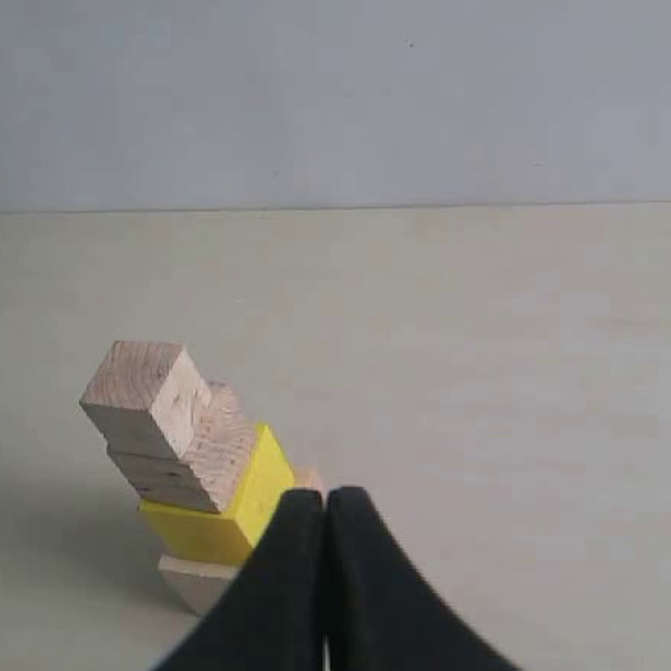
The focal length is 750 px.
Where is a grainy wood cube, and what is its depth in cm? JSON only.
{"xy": [146, 396], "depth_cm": 33.0}
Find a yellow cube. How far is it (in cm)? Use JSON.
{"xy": [221, 539], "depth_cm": 40.4}
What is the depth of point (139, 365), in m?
0.344
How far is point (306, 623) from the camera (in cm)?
8.0
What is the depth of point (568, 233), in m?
0.656
